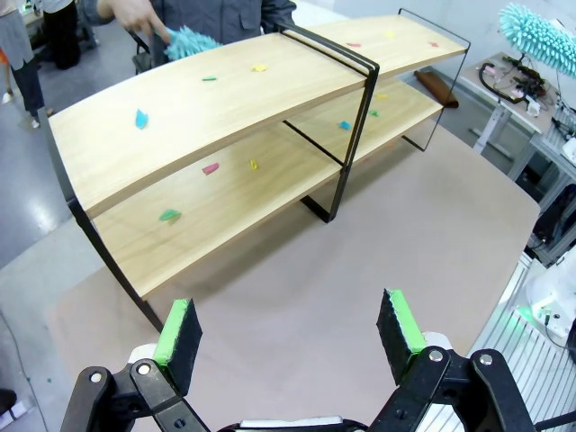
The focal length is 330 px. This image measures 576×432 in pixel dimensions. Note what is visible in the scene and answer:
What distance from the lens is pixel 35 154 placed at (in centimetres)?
173.8

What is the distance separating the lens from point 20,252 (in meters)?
1.326

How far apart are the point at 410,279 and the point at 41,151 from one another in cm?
232.8

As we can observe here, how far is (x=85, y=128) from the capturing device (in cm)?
31.5

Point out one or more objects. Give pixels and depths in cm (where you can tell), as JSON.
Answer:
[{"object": "shelves", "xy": [216, 108], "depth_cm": 34.6}, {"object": "teal duster", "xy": [189, 40]}]

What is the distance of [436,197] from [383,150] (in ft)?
0.643

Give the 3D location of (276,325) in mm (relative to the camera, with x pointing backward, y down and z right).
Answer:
(-550, 182, -19)

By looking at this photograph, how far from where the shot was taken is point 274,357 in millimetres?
515

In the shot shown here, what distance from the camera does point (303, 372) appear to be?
0.503 meters

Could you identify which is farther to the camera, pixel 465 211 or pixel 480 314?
pixel 465 211

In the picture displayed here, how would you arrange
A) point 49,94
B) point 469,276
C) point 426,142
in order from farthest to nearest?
1. point 49,94
2. point 426,142
3. point 469,276

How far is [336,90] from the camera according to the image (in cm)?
39.6

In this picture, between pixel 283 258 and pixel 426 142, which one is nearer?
pixel 283 258

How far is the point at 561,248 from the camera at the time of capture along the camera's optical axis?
148.6 cm

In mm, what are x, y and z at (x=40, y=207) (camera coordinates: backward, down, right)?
(-1510, -77, -1440)

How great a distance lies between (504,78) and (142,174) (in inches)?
84.55

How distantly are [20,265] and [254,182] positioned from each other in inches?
60.02

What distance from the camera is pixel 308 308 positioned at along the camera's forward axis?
1.884 feet
